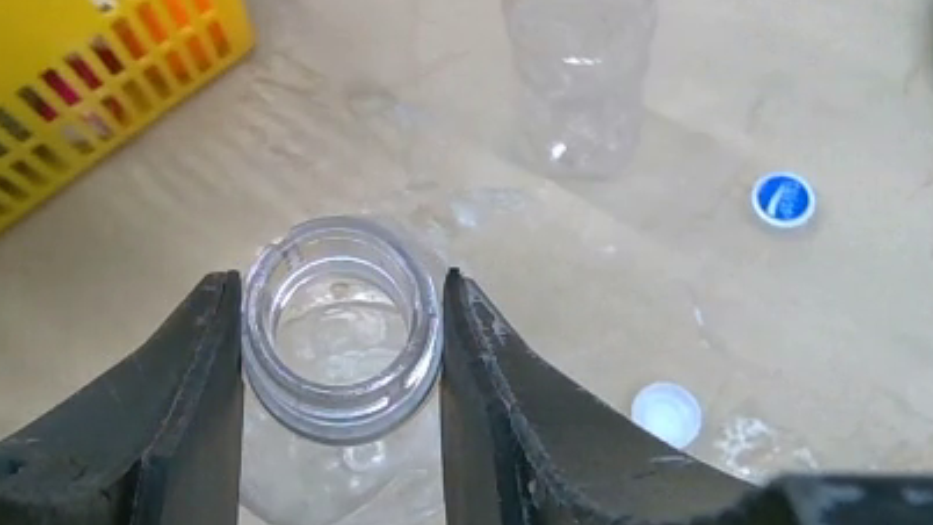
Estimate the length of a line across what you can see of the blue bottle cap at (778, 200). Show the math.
Actual size ≈ 2.9 cm
Endpoints: (753, 200), (815, 200)
Apparent size = 815 - 753 = 62 px
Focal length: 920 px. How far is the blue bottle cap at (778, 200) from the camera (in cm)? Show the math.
Distance from the camera = focal length * actual size / apparent size = 920 * 2.9 / 62 = 43.0 cm
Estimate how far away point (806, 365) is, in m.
0.43
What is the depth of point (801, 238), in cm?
45.5
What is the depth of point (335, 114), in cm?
54.1
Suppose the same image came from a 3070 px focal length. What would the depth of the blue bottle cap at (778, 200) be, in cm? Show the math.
Distance from the camera = focal length * actual size / apparent size = 3070 * 2.9 / 62 = 143.6 cm
